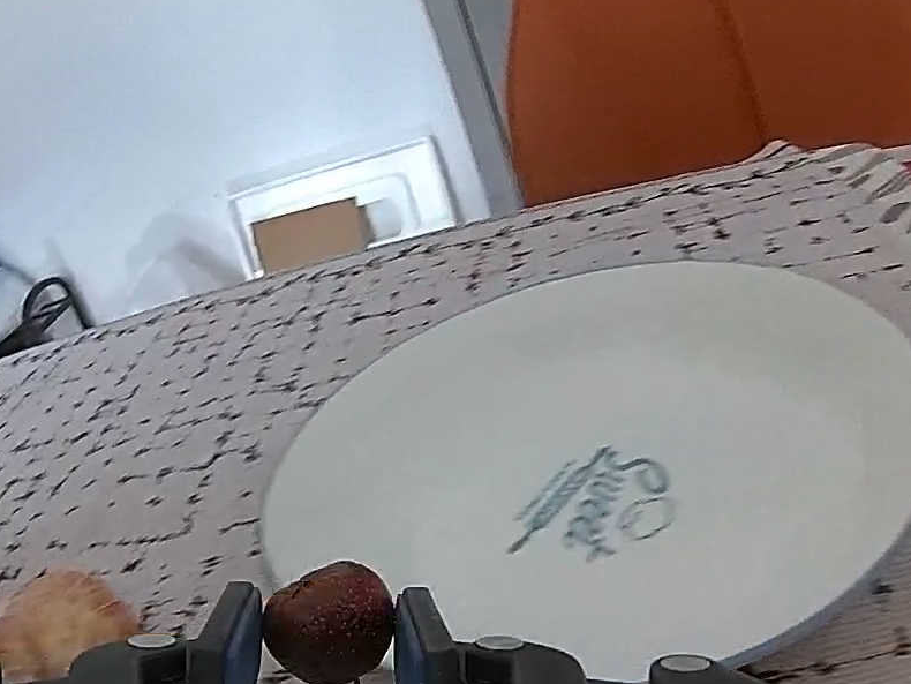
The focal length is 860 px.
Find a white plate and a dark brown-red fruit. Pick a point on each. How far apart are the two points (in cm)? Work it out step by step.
White plate: pixel (626, 466), depth ~ 26.9 cm
Dark brown-red fruit: pixel (324, 623), depth ~ 13.3 cm
Offset across the image ~ 9.7 cm
Depth offset = 26.9 - 13.3 = 13.6 cm
Total distance = sqrt(offset across the image**2 + depth offset**2) = sqrt(9.7**2 + 13.6**2) = 16.7 cm
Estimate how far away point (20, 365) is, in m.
0.62
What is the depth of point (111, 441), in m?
0.43
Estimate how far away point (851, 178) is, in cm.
40.2
